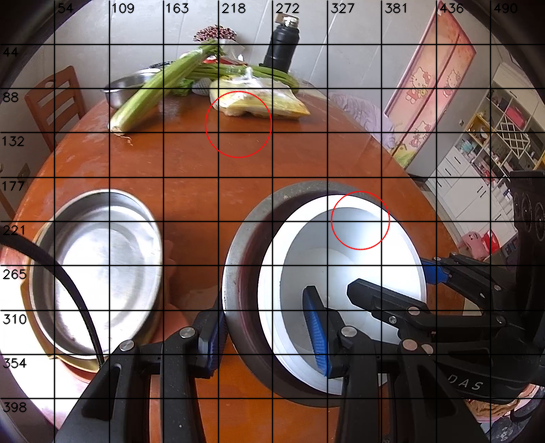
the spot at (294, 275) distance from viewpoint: 13 cm
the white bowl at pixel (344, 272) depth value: 14 cm
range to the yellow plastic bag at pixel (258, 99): 36 cm
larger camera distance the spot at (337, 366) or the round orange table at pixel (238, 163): the round orange table at pixel (238, 163)
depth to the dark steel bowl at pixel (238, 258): 10 cm
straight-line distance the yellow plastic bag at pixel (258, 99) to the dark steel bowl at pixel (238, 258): 39 cm
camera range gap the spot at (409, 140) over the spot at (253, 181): 136 cm
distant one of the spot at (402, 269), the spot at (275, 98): the spot at (275, 98)
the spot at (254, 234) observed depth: 11 cm
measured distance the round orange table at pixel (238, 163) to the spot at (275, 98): 22 cm
